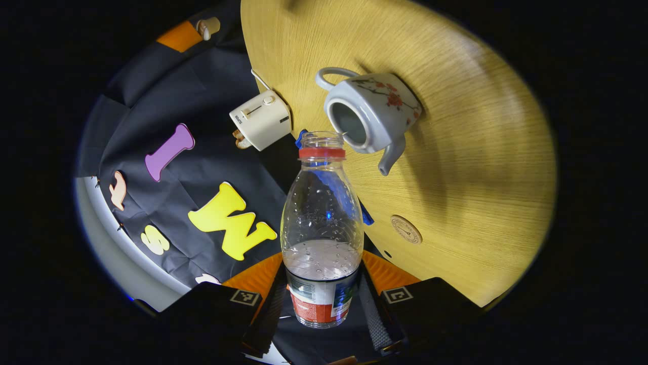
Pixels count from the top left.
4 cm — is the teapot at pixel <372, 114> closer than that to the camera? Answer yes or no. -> no
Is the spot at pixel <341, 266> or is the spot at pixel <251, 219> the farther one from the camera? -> Farther: the spot at pixel <251, 219>
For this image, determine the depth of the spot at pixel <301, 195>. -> It's roughly 9.7 cm from the lens.
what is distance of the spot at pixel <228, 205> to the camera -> 55.4 cm.
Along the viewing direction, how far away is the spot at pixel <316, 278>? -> The depth is 8.6 cm.
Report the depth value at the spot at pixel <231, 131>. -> The depth is 52.1 cm.
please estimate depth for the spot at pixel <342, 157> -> Roughly 10.1 cm.
